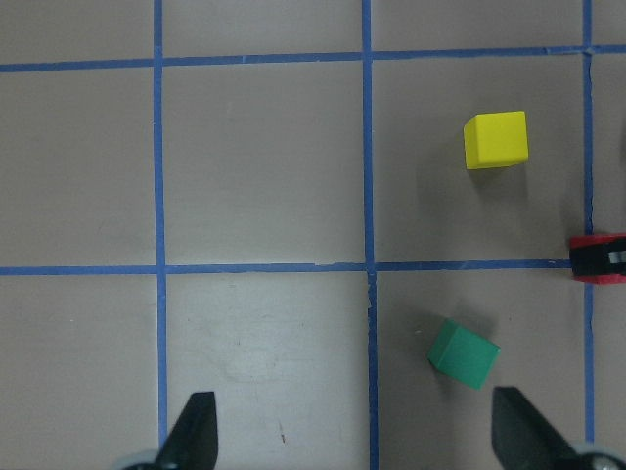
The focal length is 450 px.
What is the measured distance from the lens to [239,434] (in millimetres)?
525

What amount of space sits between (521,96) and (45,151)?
544 mm

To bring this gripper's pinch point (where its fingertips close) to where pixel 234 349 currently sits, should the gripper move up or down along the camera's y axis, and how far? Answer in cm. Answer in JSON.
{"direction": "down", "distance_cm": 7.4}

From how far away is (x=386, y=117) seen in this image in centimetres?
50.8

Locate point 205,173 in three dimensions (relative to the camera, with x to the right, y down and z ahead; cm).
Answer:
(-12.7, -6.9, 51.7)

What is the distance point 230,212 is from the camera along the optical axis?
517 millimetres

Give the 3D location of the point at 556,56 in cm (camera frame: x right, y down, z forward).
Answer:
(26.4, -19.7, 49.9)

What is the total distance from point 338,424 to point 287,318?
0.446ft

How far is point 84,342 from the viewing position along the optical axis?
0.527 meters

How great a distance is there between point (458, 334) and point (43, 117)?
1.707ft

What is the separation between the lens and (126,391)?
52.7 cm

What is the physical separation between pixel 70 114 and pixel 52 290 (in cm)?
20.5

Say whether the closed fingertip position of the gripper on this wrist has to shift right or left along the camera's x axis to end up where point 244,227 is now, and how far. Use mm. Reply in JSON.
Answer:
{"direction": "left", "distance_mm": 96}

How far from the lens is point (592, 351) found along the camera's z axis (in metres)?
0.509

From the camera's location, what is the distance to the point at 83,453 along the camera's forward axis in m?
0.532

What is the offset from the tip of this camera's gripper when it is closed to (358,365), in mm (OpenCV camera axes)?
(35, 92, 357)

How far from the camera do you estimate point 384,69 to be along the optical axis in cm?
50.6

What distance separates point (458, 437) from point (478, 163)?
0.310 meters

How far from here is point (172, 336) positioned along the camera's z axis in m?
0.524

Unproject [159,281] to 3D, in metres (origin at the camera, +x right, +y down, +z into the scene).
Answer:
(-0.182, 0.055, 0.522)

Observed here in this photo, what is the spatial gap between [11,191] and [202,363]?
30.0 cm

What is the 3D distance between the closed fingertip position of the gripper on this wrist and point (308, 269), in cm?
35.7
